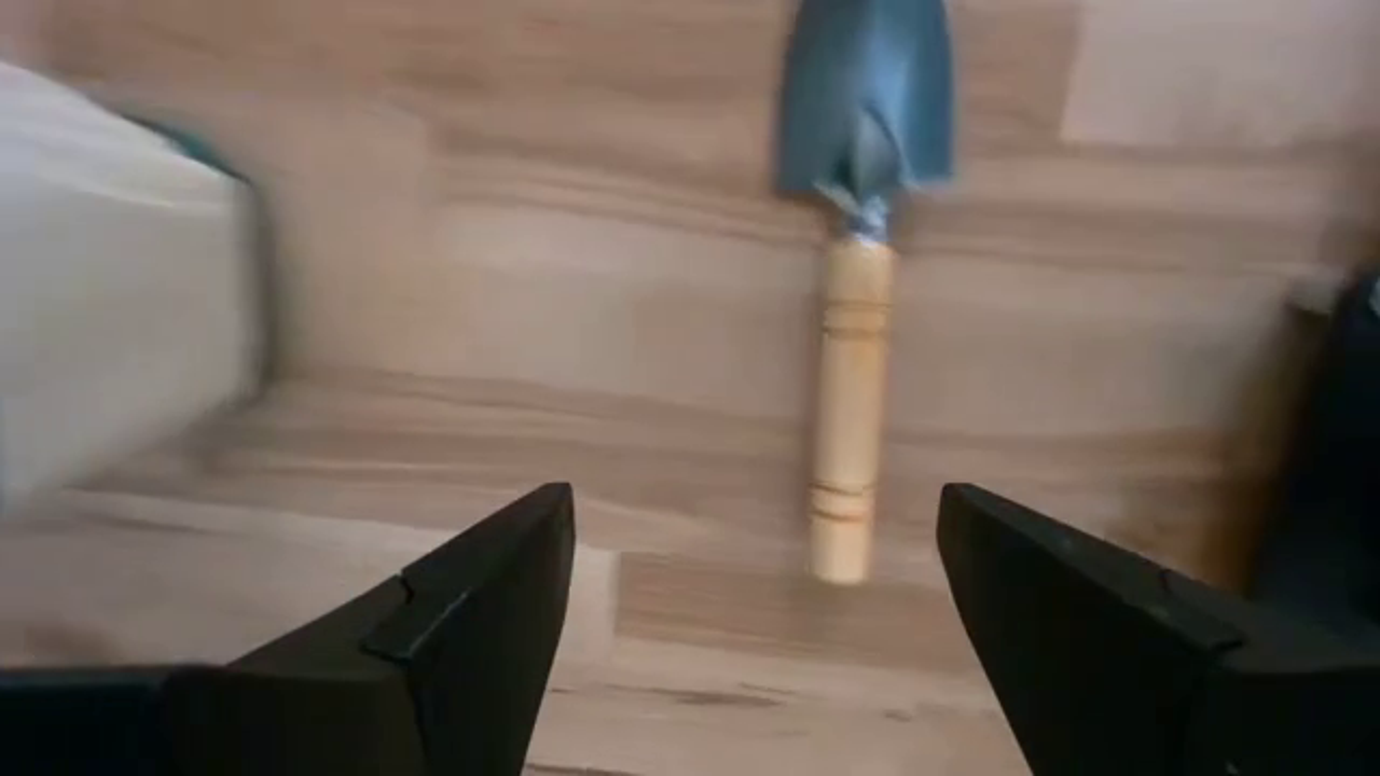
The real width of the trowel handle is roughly 2 centimeters.
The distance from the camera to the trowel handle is 19 centimeters.
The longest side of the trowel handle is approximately 10 centimeters.
